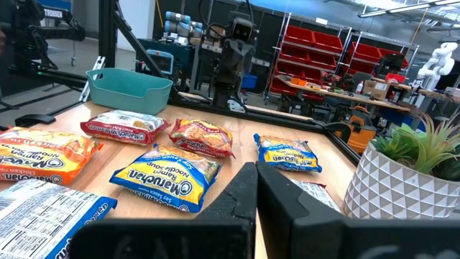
Q: I need the offset from my fingertips to the yellow-and-blue noodle packet at column 169, row 175 along my own left/right, up/down and forward/back axes. (Unit: mm)
A: Left 99 mm; down 122 mm; forward 194 mm.
Q: left or right of the jaws: the plant pot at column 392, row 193
A: Right.
Q: What is the remaining forward travel for the fingers to reach the plant pot (mm)?
A: 173 mm.
Q: Which vertical adjustment, up or down in the camera picture, aims the jaws straight at the plant pot?
A: Down.
